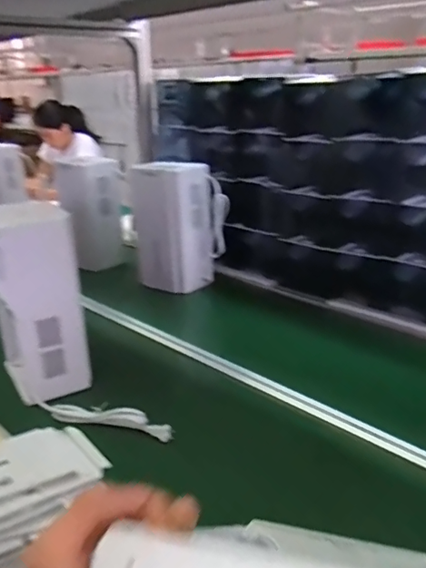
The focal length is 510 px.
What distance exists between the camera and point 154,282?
1.70 m

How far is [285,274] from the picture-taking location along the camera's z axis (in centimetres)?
172.7

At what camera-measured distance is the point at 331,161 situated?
5.090ft

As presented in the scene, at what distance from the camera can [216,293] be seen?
5.485ft

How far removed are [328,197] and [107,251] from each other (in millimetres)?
904

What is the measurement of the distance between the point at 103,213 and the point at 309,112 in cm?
83.2

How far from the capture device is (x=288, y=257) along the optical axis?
1.71m

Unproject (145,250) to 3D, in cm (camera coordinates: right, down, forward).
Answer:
(-22.8, -11.1, 173.9)

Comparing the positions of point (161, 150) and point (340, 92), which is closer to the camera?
point (340, 92)

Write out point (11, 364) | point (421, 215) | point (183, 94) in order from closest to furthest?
point (11, 364), point (421, 215), point (183, 94)

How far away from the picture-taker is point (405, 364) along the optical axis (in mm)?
1185

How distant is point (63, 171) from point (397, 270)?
1.16 metres

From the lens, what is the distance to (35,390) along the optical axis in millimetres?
1044

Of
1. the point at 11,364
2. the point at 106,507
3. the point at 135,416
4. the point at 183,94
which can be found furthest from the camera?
the point at 183,94

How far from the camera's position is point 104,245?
79.94 inches

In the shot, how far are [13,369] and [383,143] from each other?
1.13 metres

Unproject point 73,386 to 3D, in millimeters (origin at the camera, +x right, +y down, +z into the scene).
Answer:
(-299, 220, 1082)

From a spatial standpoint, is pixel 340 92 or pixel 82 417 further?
pixel 340 92

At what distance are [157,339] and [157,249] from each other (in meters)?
0.63

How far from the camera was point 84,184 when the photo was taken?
1.83 metres

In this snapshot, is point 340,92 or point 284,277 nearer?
point 340,92

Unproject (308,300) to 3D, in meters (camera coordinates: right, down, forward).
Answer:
(0.277, 0.049, 1.497)

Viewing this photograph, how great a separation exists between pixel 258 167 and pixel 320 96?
1.250ft
